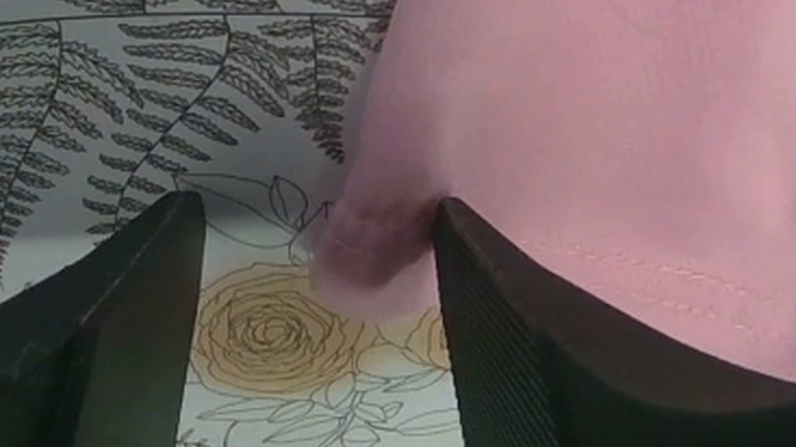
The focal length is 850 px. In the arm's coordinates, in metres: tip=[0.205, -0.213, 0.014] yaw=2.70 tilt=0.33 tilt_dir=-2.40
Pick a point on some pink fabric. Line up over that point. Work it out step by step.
Pink fabric: at (710, 44)
Where the gripper would land: (309, 202)
Gap right in the image ≈ 0.064 m
Gap up in the image ≈ 0.031 m
Image right, in the arm's axes = (cos(yaw), sin(yaw)) = (cos(2.70), sin(2.70)) = (-0.904, 0.427)
Image up, in the arm's axes = (-sin(yaw), cos(yaw)) = (-0.427, -0.904)
Move = gap right * image right + gap up * image up = 0.064 * (-0.904, 0.427) + 0.031 * (-0.427, -0.904) = (-0.071, -0.001) m
Target = tip + move = (0.205, -0.213) + (-0.071, -0.001) = (0.134, -0.214) m
Distance to move = sqrt((-0.071)^2 + (-0.001)^2) = 0.071 m
Lined up before moving (within 0.02 m)? 0.071 >= 0.02, so no
